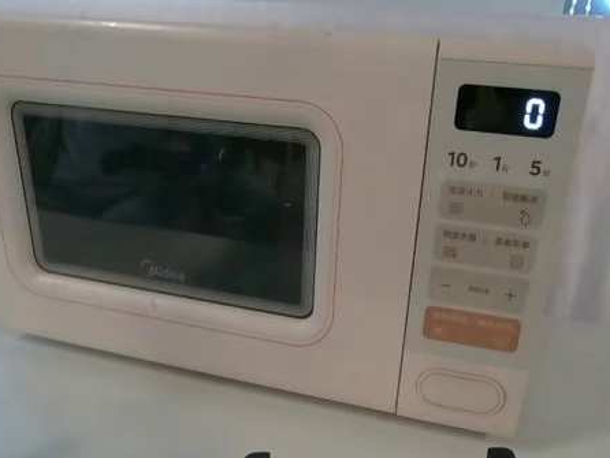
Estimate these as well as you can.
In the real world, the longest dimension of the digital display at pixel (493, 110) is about 2.0 inches.
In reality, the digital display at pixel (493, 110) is 0.9 inches wide.
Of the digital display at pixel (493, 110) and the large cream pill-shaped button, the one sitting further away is the large cream pill-shaped button.
